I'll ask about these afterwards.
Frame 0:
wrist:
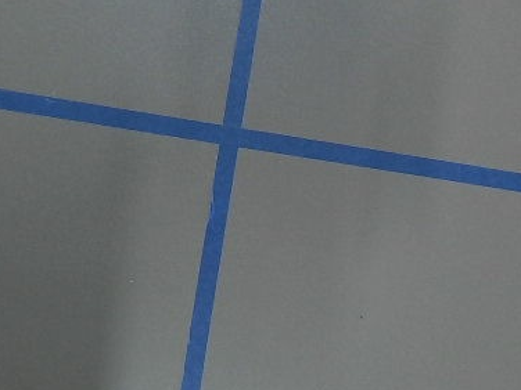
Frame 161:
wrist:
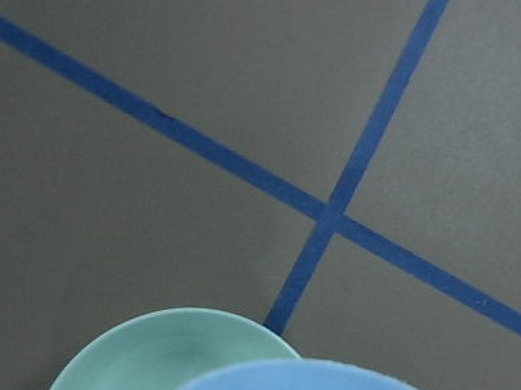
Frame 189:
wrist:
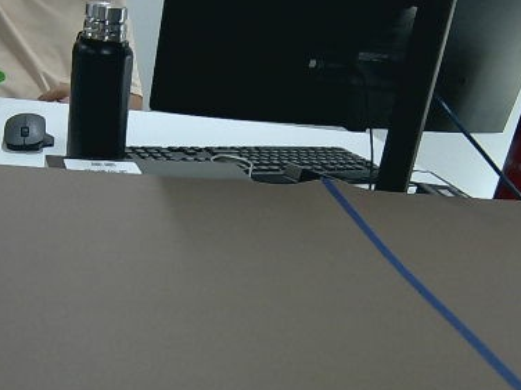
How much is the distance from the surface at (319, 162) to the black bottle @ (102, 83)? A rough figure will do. 16 inches
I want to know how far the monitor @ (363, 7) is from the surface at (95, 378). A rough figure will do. 22 inches
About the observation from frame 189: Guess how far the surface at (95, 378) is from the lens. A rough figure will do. 12 inches
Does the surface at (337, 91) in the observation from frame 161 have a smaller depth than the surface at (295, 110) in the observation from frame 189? yes
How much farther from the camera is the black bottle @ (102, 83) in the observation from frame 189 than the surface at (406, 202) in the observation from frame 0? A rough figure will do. 15 inches
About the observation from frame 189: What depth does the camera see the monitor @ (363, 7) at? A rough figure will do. 29 inches
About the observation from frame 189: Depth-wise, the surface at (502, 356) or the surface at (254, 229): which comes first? the surface at (502, 356)
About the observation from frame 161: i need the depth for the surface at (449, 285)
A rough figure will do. 12 inches
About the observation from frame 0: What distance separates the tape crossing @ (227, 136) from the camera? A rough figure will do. 13 inches
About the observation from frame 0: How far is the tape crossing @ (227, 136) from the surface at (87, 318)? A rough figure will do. 5 inches
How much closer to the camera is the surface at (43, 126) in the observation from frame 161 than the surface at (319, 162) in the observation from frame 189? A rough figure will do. 29 inches
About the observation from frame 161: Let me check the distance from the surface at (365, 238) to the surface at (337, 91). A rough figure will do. 3 inches
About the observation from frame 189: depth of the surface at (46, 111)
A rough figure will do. 44 inches
